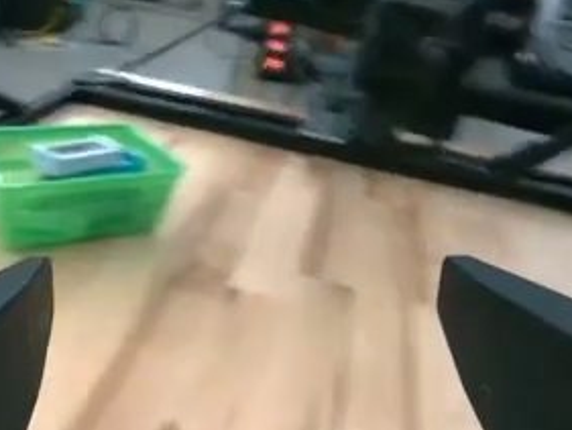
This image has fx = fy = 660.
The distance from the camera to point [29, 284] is 9 cm.
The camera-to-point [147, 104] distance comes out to 78 cm.
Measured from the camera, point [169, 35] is 498 cm away.
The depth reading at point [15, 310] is 8 cm.
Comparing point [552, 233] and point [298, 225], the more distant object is point [552, 233].
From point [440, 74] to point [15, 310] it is 67 cm.
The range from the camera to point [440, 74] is 70 cm.
